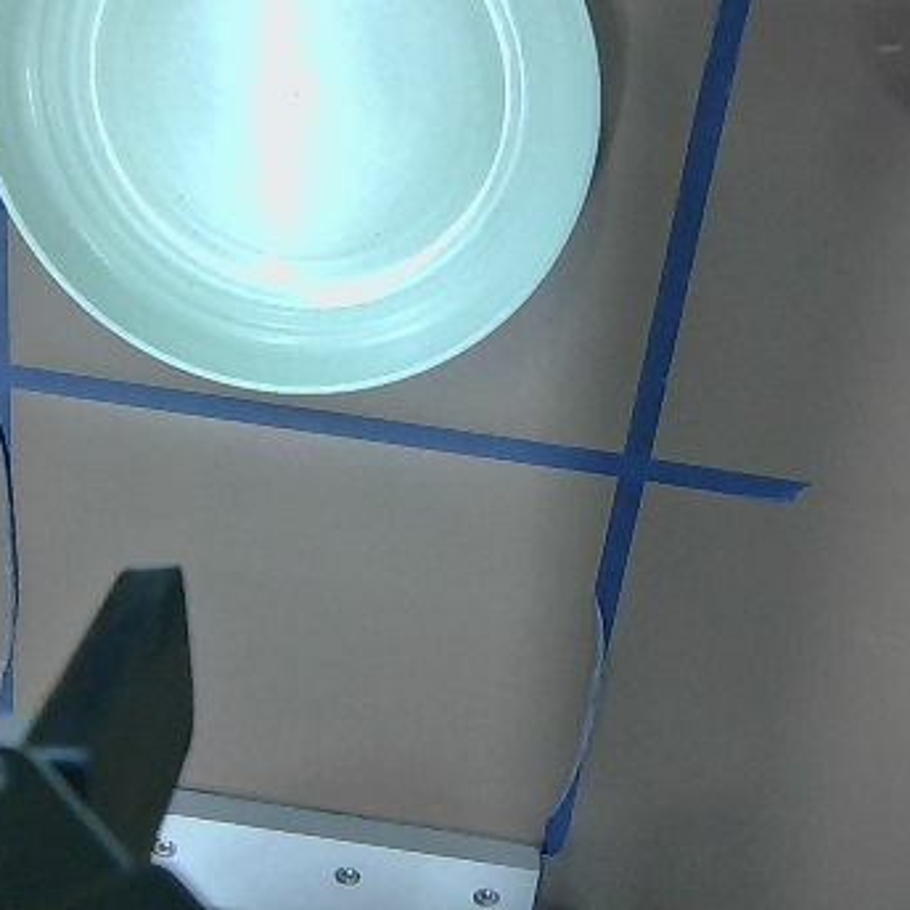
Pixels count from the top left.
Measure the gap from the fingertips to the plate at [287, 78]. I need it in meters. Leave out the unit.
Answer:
0.270
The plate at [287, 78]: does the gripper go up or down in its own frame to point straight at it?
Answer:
up
